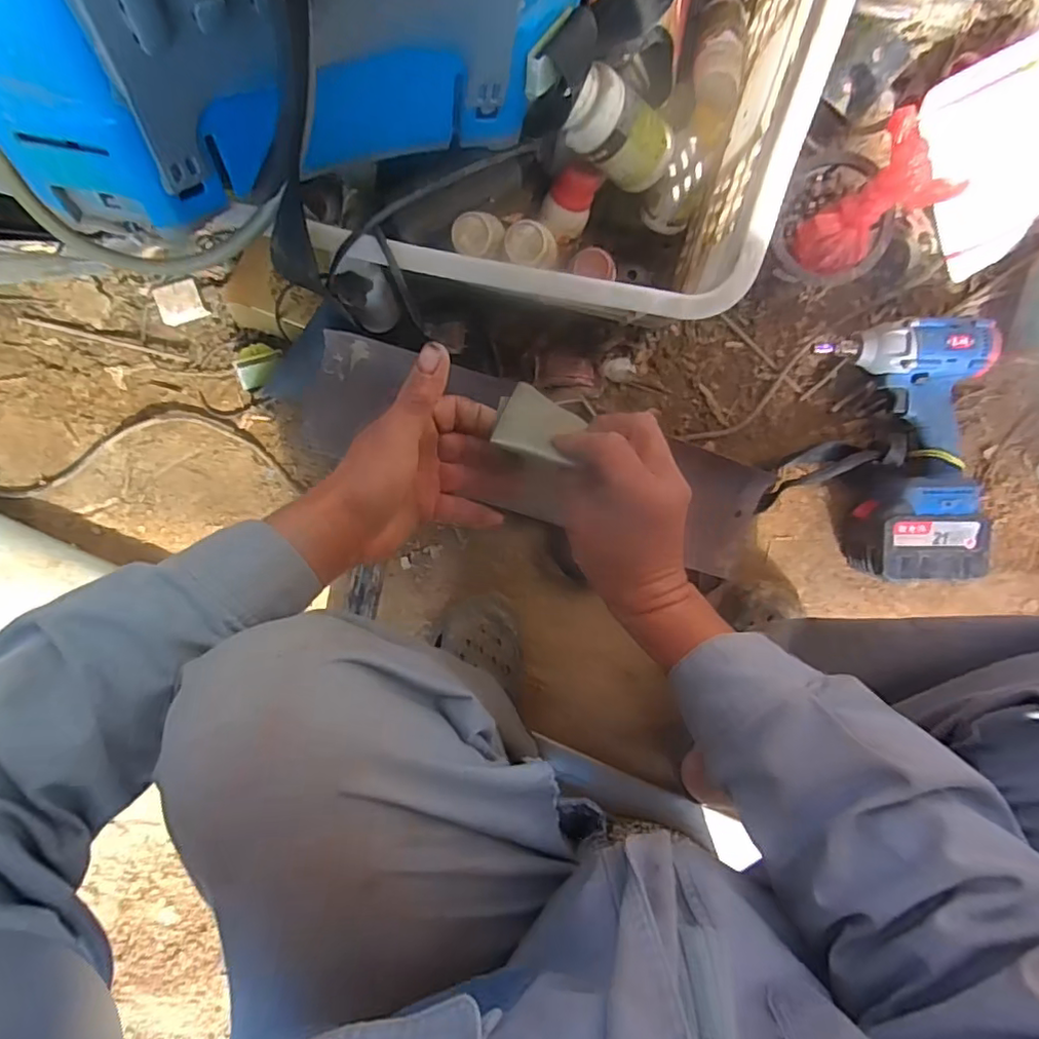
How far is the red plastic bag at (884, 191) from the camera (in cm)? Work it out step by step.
Edges: (789, 249), (928, 152)
True size across the line of sight: about 15.8 cm
Apparent size = sqrt((928 - 789)^2 + (249 - 152)^2) = 169 px
Focal length: about 600 px
Depth = focal length * true size / apparent size = 600 * 15.8 / 169 = 56.1 cm
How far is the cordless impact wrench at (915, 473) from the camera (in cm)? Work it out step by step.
Edges: (903, 320), (903, 582)
True size across the line of sight: about 27.2 cm
Apparent size = 582 - 320 = 262 px
Depth = focal length * true size / apparent size = 600 * 27.2 / 262 = 62.3 cm
